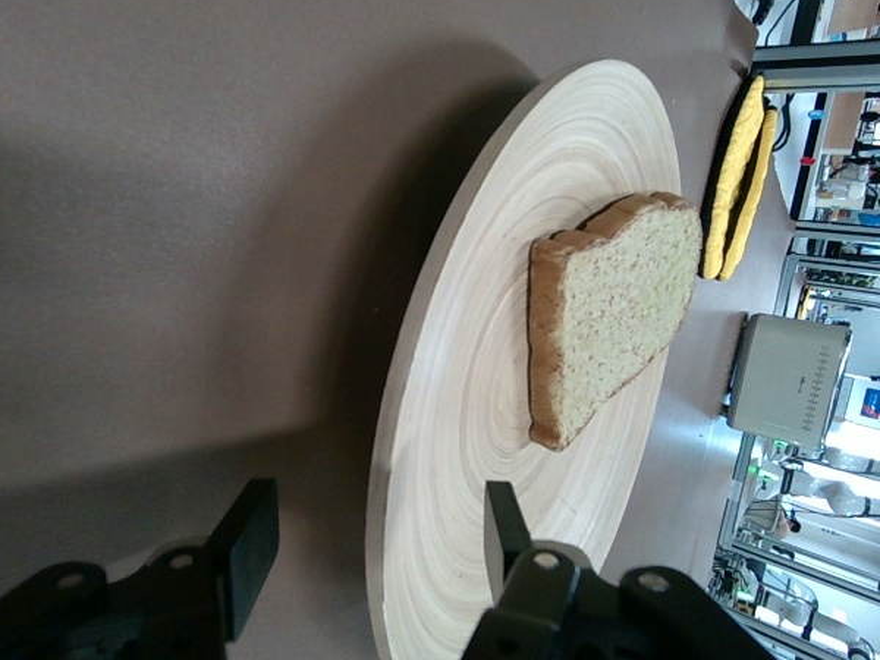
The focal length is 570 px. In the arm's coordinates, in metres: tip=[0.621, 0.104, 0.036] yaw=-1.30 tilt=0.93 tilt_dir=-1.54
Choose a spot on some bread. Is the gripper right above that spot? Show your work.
Bread: pixel (610, 282)
Where the gripper would land: (378, 528)
Gap right in the image ≈ 0.185 m
Gap up in the image ≈ 0.038 m
Image right, in the arm's axes = (cos(yaw), sin(yaw)) = (cos(-1.30), sin(-1.30)) = (0.267, -0.964)
Image up, in the arm's axes = (-sin(yaw), cos(yaw)) = (0.964, 0.267)
Move = gap right * image right + gap up * image up = 0.185 * (0.267, -0.964) + 0.038 * (0.964, 0.267) = (0.086, -0.168) m
Goal = tip + move = (0.621, 0.104) + (0.086, -0.168) = (0.707, -0.064) m
Distance to move = sqrt(0.086^2 + (-0.168)^2) = 0.189 m
Lined up (within 0.02 m)? 0.189 >= 0.02, so no
